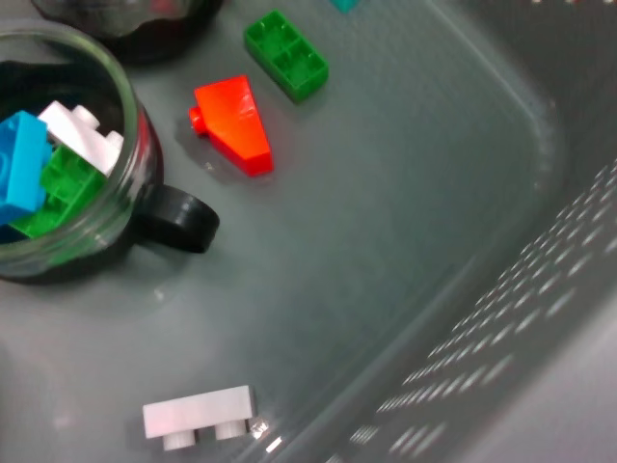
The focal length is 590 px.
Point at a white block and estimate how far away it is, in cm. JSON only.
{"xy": [67, 129], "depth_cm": 19.3}
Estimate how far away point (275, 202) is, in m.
0.209
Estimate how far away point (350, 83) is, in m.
0.221
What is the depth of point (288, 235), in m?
0.205
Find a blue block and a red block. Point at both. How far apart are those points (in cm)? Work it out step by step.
Blue block: pixel (24, 147), depth ≈ 18.5 cm
Red block: pixel (226, 116), depth ≈ 20.5 cm
Gap in the image plane ≈ 6.2 cm
Depth gap = 20.5 − 18.5 = 2.0 cm
Distance = √(gap in the image plane² + depth gap²) = √(6.2² + 2.0²) = 6.5 cm
